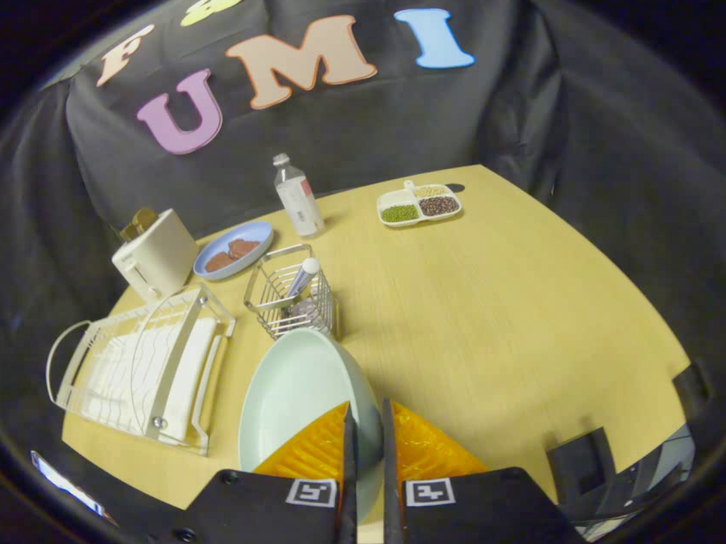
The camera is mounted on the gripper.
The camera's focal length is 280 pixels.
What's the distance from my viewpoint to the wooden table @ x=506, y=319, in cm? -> Looks like 28.7 centimeters.
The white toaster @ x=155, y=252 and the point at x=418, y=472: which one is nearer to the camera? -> That would be the point at x=418, y=472.
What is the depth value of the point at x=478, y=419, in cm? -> Around 20.5 centimeters.
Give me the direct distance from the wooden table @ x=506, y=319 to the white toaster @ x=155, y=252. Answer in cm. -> Best guess: 66.1 centimeters.
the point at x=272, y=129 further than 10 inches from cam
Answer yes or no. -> yes
